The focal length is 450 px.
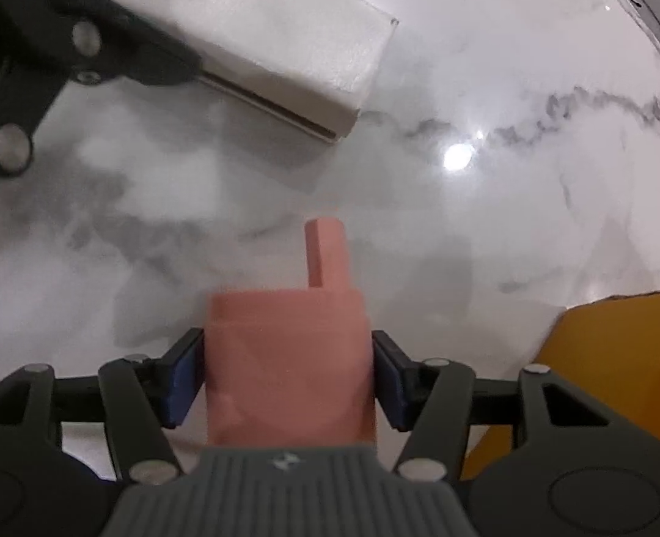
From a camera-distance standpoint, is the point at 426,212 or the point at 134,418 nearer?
the point at 134,418

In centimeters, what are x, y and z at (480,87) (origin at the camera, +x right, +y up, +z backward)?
(8.1, 9.3, -22.0)

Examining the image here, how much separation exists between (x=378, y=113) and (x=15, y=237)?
0.537 ft

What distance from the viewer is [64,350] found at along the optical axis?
14.9 centimetres

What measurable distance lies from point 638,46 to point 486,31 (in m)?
0.19

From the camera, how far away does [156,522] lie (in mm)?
45

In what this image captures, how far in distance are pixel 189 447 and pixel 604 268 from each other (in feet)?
0.76

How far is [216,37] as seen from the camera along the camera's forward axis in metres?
0.15

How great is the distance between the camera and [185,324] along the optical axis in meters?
0.16

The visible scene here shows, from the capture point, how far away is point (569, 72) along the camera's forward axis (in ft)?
0.81

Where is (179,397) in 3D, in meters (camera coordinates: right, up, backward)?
(-0.034, -0.030, -0.100)

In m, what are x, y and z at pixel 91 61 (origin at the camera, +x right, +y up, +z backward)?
(-0.044, 0.038, -0.071)

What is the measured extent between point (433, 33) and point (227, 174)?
13.6 centimetres

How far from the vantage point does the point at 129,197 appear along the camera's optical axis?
0.534ft

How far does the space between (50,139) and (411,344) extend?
172 mm

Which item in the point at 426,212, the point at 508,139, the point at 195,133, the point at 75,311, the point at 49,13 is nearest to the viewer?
the point at 49,13

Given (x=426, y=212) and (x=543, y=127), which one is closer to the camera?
(x=426, y=212)

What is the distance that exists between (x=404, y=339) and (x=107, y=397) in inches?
5.26

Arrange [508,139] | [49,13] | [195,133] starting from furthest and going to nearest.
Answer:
[508,139] > [195,133] > [49,13]

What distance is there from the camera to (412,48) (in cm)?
21.0

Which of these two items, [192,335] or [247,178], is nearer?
[192,335]

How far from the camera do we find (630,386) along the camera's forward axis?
140 millimetres

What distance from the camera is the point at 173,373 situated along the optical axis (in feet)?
0.32
